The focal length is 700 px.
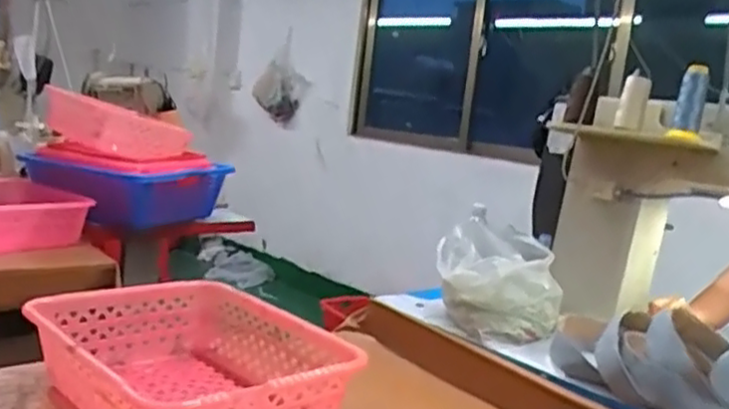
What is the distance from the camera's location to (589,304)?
4.127 feet

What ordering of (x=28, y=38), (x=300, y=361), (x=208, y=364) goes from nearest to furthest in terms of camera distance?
(x=300, y=361)
(x=208, y=364)
(x=28, y=38)

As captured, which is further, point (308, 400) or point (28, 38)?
point (28, 38)

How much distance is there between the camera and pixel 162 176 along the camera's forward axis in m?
1.751

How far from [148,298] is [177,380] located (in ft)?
0.458

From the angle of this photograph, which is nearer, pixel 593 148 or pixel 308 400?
pixel 308 400

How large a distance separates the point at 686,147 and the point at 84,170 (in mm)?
1422

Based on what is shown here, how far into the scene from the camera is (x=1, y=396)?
92.5cm

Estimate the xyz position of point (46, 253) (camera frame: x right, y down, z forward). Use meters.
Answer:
(-0.696, 0.107, 1.535)

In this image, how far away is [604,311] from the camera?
4.087 feet

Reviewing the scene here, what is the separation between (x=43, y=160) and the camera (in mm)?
1856

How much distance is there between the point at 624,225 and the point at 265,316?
643 millimetres

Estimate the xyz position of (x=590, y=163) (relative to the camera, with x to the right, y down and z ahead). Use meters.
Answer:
(0.403, -0.073, 1.245)

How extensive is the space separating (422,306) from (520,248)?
0.789ft

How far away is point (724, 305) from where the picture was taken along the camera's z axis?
141.3 cm

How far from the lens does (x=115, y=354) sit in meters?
1.066

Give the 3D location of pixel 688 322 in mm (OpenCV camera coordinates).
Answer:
(475, 174, 1022)

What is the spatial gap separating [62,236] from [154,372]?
0.719m

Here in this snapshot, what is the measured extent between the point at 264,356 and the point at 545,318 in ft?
1.636

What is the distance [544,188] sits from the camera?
1.346 meters

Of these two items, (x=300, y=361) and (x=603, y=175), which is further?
(x=603, y=175)

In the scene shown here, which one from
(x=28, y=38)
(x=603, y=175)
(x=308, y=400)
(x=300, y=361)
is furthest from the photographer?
(x=28, y=38)

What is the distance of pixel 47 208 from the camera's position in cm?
153.4
